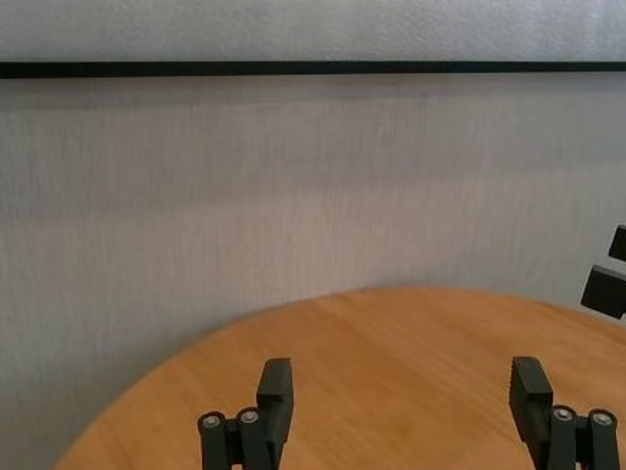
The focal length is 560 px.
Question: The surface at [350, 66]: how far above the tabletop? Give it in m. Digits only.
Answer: 0.245

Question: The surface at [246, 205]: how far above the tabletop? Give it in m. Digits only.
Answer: 0.114

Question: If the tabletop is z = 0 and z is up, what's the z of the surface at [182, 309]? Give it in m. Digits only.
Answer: 0.017

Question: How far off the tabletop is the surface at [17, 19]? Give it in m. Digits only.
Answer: 0.278

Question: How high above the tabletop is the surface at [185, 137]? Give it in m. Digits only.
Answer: 0.184

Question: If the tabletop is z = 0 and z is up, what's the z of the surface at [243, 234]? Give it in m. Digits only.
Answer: 0.086

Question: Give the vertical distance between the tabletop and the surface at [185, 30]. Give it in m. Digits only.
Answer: 0.273

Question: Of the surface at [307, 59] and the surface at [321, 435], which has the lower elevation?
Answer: surface at [321, 435]

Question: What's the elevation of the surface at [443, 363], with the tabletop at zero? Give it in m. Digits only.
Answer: 0.000

